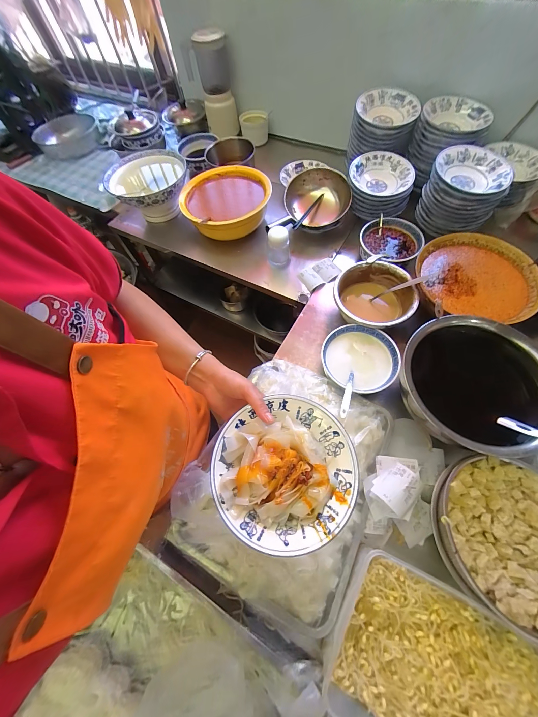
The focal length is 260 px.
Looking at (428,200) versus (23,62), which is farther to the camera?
(23,62)

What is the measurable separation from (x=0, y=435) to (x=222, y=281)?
109.2cm

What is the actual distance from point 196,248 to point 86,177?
666 millimetres

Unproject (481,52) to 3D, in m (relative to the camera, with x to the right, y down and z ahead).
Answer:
(0.639, -0.920, 0.791)

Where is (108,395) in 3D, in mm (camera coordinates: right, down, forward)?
(-141, 32, 230)

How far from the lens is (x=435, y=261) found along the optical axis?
70.5 centimetres

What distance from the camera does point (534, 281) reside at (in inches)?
25.34

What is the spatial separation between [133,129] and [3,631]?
1419 millimetres

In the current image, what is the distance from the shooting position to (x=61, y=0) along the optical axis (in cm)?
114.1

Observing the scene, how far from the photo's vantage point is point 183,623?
0.500 m

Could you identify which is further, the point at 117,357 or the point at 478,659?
the point at 478,659

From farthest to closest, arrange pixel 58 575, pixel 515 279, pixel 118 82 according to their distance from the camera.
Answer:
1. pixel 118 82
2. pixel 515 279
3. pixel 58 575

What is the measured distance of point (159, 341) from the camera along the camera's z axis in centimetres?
41.5

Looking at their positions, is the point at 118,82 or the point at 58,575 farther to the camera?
the point at 118,82

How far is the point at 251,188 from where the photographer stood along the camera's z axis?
96.0 centimetres

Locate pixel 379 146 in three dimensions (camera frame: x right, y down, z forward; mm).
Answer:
(376, -725, 897)

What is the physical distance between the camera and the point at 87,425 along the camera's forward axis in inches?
7.97

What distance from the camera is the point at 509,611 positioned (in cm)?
38.4

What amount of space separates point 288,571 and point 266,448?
0.261 meters

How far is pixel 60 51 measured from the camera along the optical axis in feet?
4.433

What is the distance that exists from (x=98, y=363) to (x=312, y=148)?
1.321 metres

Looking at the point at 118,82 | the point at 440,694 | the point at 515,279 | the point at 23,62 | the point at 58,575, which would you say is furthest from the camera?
the point at 118,82

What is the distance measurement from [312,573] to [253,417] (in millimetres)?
303
